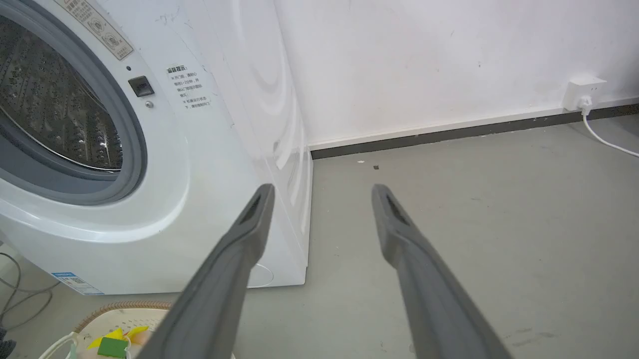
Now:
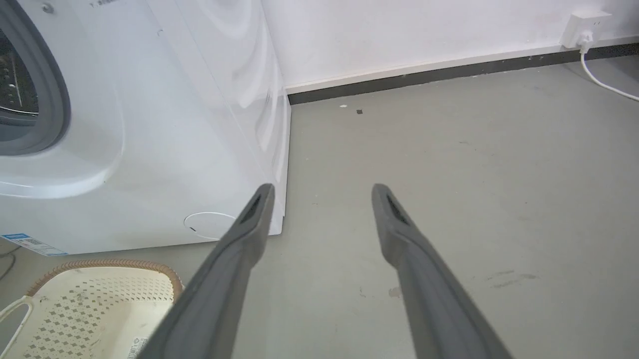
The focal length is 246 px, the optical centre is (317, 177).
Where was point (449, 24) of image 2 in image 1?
[455, 93]
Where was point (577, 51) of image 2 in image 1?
[579, 112]
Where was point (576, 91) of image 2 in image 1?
[582, 150]
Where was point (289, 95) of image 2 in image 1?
[312, 151]
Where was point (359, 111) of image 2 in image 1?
[376, 167]
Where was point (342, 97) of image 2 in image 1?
[360, 153]
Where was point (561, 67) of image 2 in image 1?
[565, 127]
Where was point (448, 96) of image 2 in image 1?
[459, 154]
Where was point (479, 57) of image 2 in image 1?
[485, 119]
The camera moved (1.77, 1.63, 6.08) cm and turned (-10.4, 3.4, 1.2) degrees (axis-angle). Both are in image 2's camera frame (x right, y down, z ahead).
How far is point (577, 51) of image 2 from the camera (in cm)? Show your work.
Match in image 1: (579, 112)
Lens distortion: too large to triangulate
Estimated depth ≈ 72.0 cm
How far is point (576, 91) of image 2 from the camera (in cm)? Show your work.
Match in image 1: (582, 150)
Lens distortion: too large to triangulate
Estimated depth ≈ 65.9 cm
